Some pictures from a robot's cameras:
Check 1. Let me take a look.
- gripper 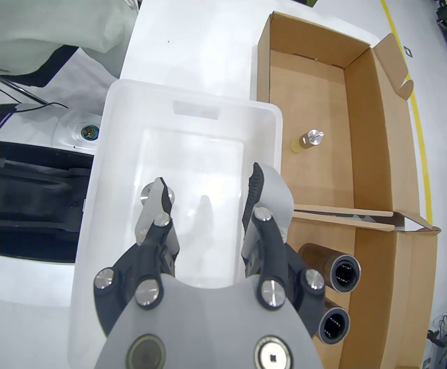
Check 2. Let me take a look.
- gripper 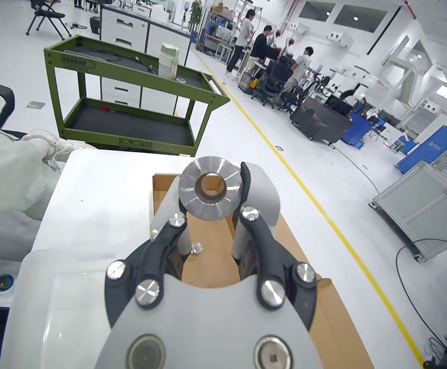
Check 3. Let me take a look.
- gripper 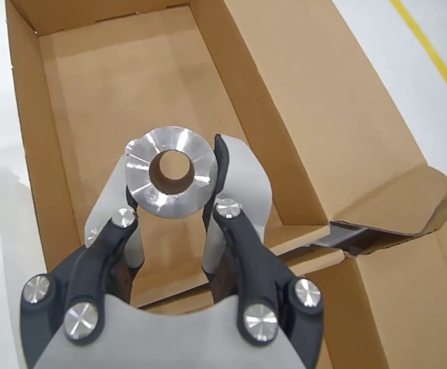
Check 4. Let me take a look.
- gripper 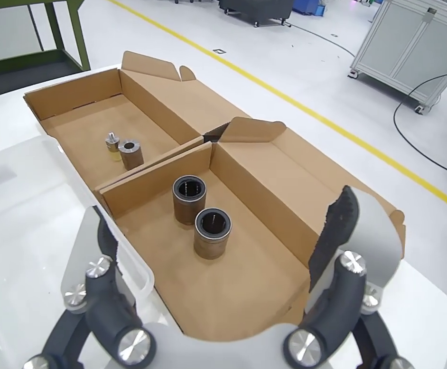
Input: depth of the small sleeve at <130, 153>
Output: ~41.7cm
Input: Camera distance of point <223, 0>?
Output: ~348.1cm
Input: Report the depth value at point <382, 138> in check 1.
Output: ~26.9cm
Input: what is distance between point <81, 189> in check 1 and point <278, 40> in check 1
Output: ~68.3cm
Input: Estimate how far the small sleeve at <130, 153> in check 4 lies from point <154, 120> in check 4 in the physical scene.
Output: ~16.1cm
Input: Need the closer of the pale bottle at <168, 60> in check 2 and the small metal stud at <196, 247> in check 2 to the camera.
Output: the small metal stud
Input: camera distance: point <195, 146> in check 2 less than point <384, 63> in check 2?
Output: yes
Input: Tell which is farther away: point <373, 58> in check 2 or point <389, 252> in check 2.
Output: point <373, 58> in check 2
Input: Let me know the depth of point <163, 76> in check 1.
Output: ~28.6cm
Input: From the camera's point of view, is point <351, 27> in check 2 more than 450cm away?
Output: yes
